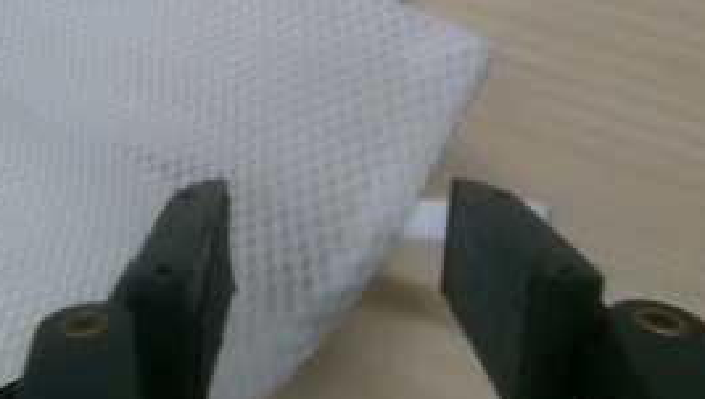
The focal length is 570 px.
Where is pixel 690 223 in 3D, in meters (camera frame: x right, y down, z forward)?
(0.091, 0.006, 0.167)

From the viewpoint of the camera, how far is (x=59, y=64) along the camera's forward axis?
166 millimetres

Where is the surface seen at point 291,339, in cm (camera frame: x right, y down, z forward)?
(-1.3, 3.0, 12.3)

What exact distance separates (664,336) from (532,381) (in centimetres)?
1.7

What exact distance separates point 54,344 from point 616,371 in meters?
0.063

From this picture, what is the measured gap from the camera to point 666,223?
0.547 feet

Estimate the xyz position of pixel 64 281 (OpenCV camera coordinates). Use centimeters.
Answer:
(-7.0, 2.0, 13.2)

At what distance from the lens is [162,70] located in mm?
160

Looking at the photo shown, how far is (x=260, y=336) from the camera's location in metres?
0.122

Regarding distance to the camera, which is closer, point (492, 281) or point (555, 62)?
point (492, 281)

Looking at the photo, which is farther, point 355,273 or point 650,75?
point 650,75

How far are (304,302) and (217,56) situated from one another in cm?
7.8

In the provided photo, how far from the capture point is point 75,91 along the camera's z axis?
158mm

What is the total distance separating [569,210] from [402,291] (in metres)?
0.052

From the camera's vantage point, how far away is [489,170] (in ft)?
0.553

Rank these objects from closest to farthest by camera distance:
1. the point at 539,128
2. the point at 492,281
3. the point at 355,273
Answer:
1. the point at 492,281
2. the point at 355,273
3. the point at 539,128

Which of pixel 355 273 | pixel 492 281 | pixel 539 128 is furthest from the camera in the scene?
pixel 539 128

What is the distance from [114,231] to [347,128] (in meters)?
0.063

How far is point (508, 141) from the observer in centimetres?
17.2

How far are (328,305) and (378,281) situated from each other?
1.39 inches

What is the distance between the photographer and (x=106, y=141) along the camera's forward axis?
0.152 metres

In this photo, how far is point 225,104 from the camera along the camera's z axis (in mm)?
153
